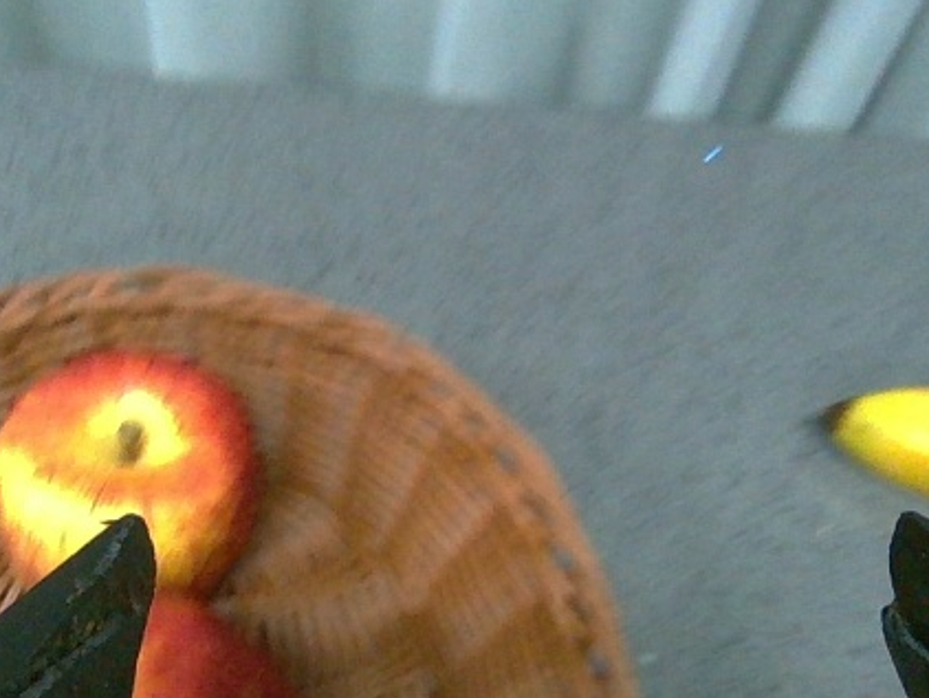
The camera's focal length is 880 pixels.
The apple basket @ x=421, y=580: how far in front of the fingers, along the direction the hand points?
11 cm
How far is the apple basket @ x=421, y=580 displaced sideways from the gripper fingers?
1 cm to the left
